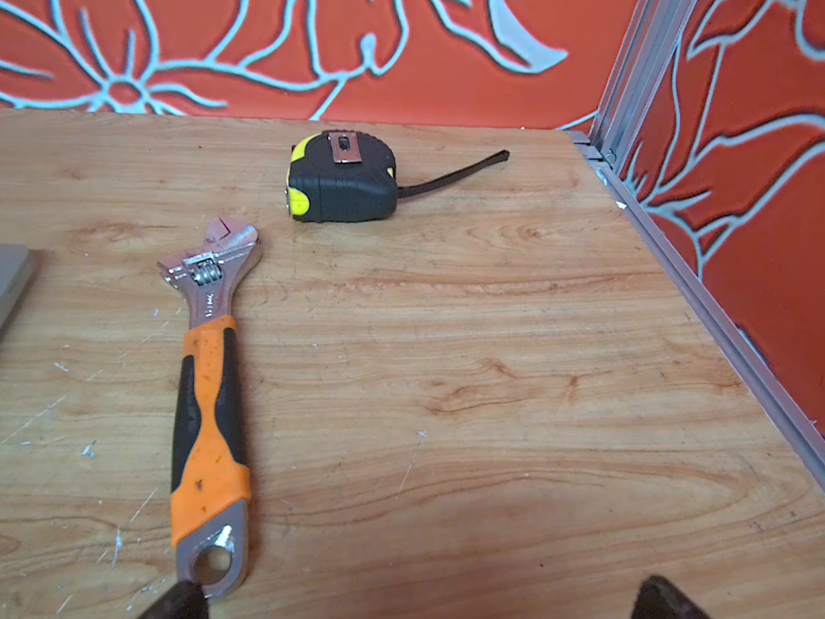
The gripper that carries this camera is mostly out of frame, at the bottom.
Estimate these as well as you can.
Question: Find: distance between gripper tips and the wrench near (x=208, y=412). Give it in millimeters.
Answer: 136

